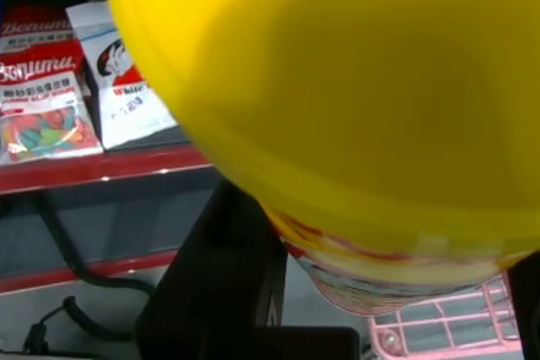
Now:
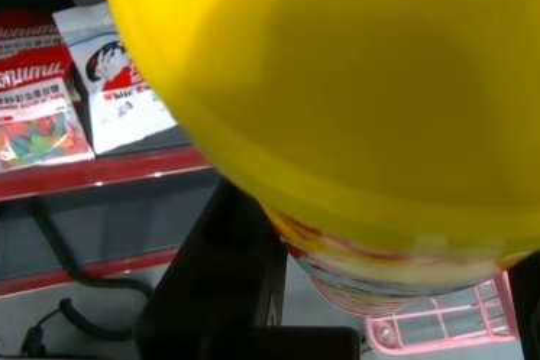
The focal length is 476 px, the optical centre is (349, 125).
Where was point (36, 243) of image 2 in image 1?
[42, 240]
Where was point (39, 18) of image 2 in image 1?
[53, 13]
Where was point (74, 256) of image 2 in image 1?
[80, 254]
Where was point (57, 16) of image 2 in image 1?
[70, 11]
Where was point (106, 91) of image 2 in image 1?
[116, 86]
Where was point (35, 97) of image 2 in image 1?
[46, 90]
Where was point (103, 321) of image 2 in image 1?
[106, 321]
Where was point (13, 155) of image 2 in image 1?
[22, 147]
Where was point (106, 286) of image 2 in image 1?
[110, 286]
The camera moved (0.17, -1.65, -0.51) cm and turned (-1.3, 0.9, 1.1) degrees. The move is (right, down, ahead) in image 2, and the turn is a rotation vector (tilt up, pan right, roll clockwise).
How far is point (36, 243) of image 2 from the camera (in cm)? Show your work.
Match in image 1: (42, 240)
Lens distortion: small
Corrected for the turn = (42, 240) rotated by (1.3, -0.9, -1.1) degrees = (35, 236)
Parallax in y = 236 - 243 = -7 px, too small to triangulate
Depth ≈ 97.5 cm
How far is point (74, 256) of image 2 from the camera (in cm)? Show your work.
Match in image 1: (80, 254)
Lens distortion: small
Corrected for the turn = (80, 254) rotated by (1.3, -0.9, -1.1) degrees = (74, 249)
Parallax in y = 249 - 256 = -7 px, too small to triangulate
Depth ≈ 98.1 cm
